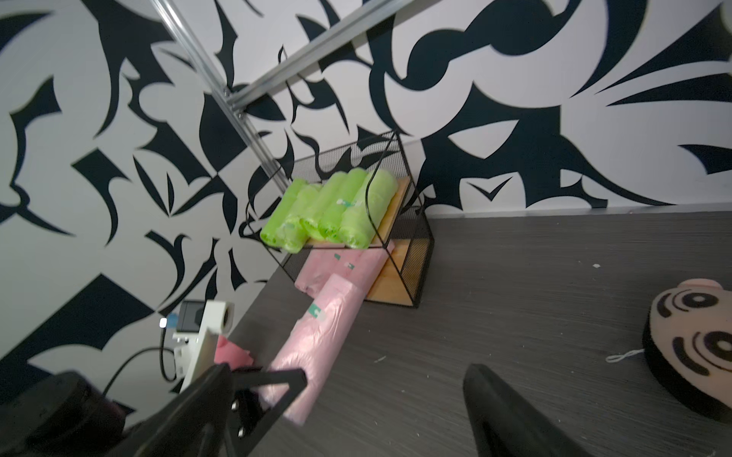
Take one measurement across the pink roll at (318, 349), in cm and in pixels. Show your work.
Real span: about 5.3 cm
Edge pixels: (290, 335), (335, 358)
Apparent span = sqrt((335 - 290)^2 + (358 - 335)^2) = 51 px
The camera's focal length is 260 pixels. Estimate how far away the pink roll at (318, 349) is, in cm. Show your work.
Distance from the camera = focal length * real span / apparent span = 260 * 5.3 / 51 = 27.0 cm
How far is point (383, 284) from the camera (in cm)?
52.9
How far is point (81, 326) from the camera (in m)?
0.51
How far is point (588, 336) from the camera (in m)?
0.33
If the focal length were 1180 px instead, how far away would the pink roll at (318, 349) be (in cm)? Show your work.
Distance from the camera = focal length * real span / apparent span = 1180 * 5.3 / 51 = 122.6 cm
